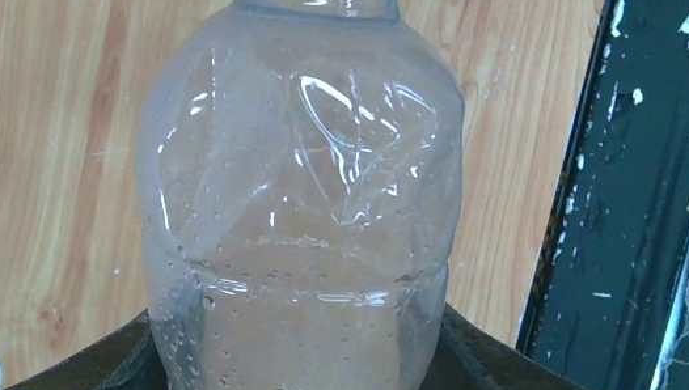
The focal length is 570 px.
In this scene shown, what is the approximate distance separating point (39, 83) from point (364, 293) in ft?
1.11

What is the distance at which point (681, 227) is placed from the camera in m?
0.30

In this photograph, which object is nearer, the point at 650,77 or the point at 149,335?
the point at 149,335

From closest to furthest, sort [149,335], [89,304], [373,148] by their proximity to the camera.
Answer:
1. [373,148]
2. [149,335]
3. [89,304]

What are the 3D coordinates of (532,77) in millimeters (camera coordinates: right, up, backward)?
(99, 62, -309)

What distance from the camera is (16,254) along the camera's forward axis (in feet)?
1.13

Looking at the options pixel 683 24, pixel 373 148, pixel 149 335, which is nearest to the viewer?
pixel 373 148

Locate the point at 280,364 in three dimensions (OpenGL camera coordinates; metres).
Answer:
(-0.009, -0.023, -0.074)

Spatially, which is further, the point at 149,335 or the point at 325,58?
the point at 149,335

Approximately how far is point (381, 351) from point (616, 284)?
0.871 ft

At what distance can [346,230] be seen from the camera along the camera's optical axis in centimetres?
7.3

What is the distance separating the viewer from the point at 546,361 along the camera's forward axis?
308 mm

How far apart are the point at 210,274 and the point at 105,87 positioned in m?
0.30

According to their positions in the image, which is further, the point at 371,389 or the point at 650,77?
the point at 650,77

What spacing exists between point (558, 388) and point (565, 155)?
9.68 inches

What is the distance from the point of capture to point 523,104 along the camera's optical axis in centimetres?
30.9

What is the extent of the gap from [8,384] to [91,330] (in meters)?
0.07

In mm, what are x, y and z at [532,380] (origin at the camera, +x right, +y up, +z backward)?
(28, -28, -84)

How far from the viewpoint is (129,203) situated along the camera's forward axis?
0.34 meters

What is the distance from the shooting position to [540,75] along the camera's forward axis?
309 mm

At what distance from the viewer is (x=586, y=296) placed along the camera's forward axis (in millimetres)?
306

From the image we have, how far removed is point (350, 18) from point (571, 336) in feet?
0.91

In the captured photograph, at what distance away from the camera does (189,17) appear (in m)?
0.33
